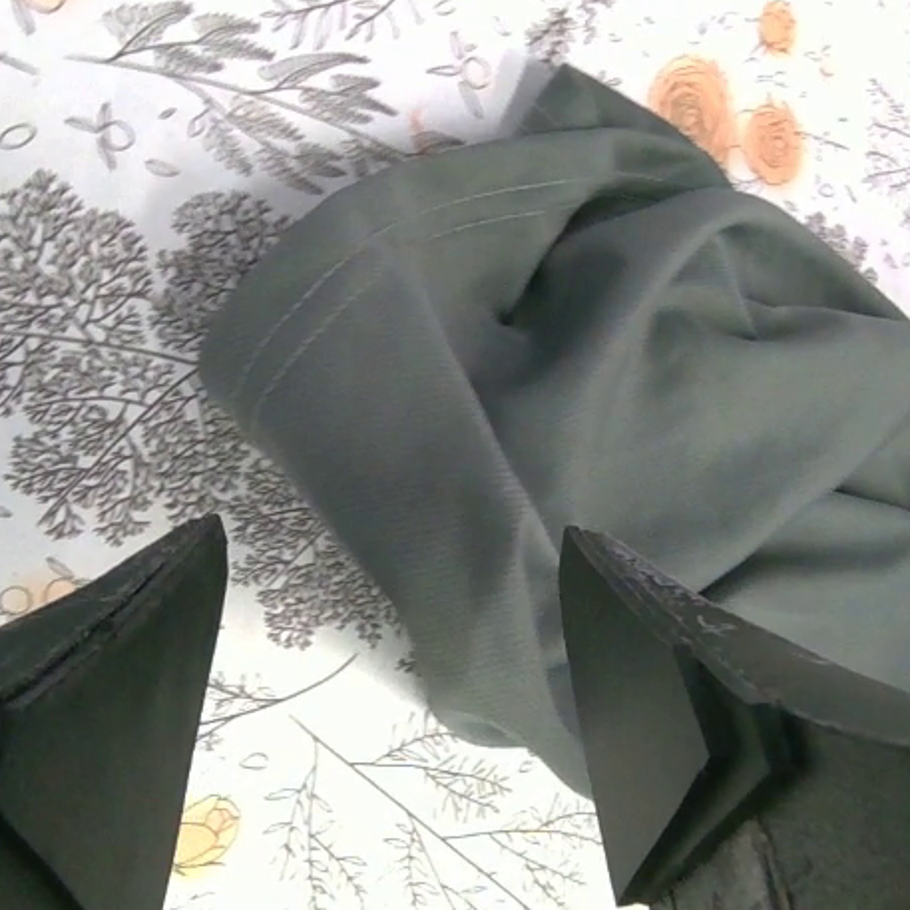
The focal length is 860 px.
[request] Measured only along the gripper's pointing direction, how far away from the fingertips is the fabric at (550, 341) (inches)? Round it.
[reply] Around 3 inches forward.
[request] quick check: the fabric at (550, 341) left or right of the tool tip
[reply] Right, judging by the image.
